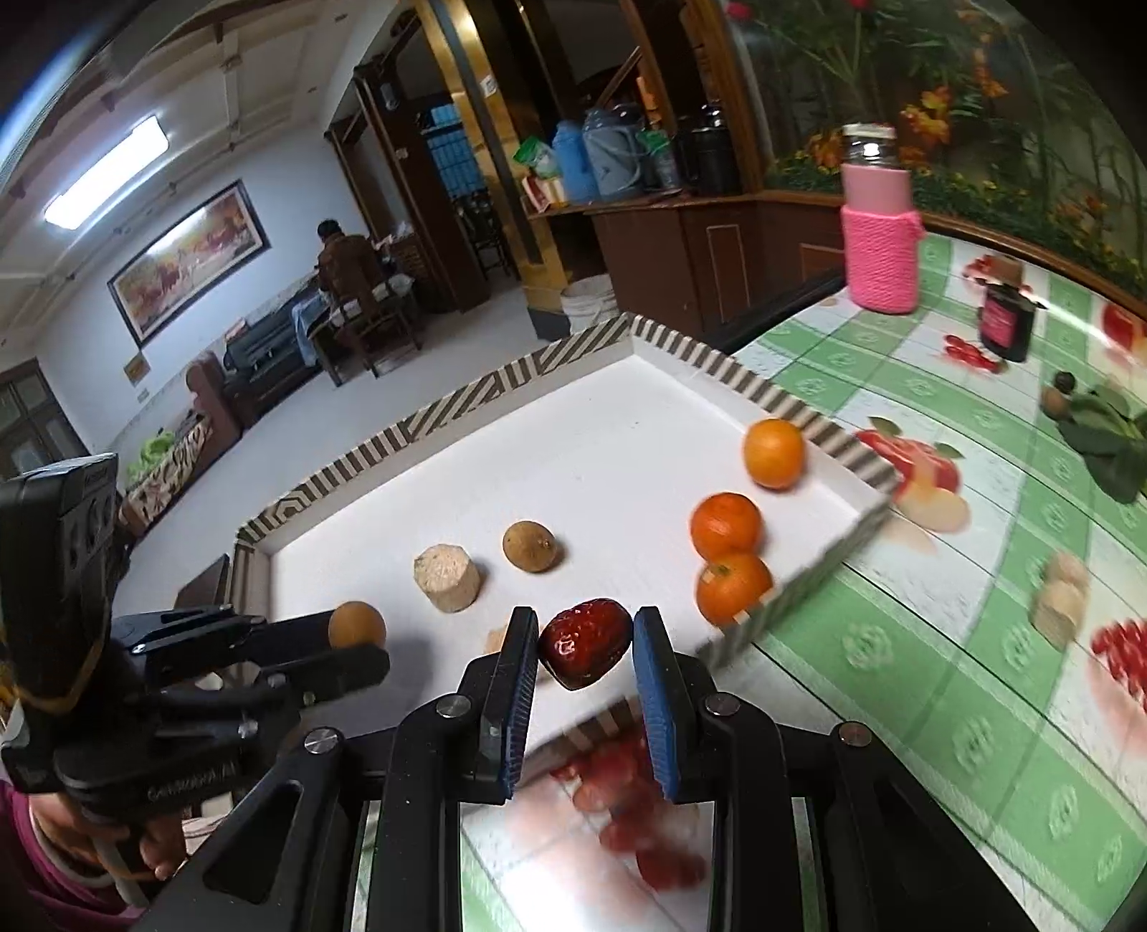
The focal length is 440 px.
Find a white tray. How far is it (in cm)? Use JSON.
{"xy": [603, 435], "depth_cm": 27.1}
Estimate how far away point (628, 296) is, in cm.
155.2
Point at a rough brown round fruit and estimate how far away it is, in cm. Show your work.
Location: (531, 548)
Edges: (509, 526), (550, 567)
Size in pixels = √((550 - 509)² + (567 - 526)²) = 58 px
True size ≈ 2.7 cm
Depth = focal length · true size / size in pixels = 440 · 2.7 / 58 = 20.5 cm
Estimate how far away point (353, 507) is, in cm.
28.1
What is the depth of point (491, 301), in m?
3.324
